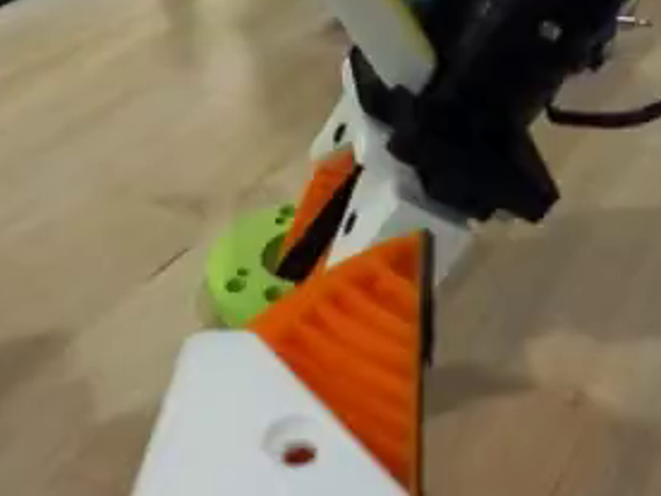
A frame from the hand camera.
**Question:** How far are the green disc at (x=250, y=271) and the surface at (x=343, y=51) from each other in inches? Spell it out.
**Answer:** ten inches

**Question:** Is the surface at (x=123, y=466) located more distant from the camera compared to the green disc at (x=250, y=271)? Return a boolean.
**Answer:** false

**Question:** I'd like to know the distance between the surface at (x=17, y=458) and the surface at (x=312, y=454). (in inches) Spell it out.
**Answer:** eleven inches

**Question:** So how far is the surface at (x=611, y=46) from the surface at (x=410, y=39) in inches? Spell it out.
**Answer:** fifteen inches

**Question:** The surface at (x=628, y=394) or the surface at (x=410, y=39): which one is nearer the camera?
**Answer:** the surface at (x=410, y=39)

